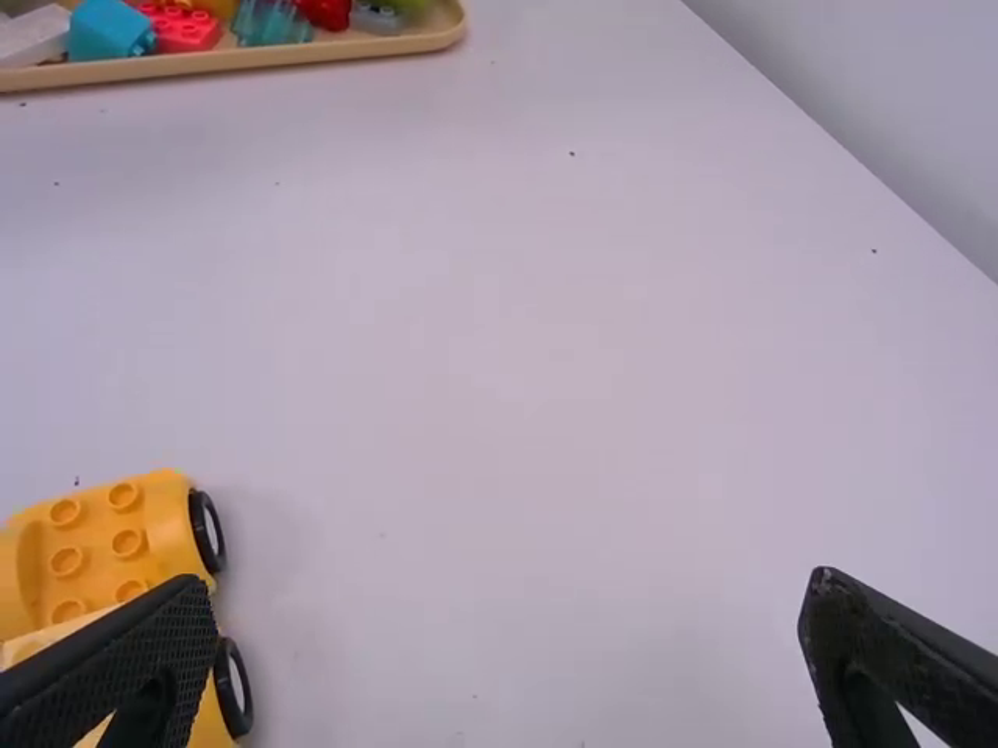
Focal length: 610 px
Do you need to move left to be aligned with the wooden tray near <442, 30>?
yes
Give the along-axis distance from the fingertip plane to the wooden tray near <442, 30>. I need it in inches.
Roughly 15.7 inches ahead of the tips.
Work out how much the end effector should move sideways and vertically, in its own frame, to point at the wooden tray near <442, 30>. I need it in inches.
It's 1.7 inches to the left and 4.2 inches up.
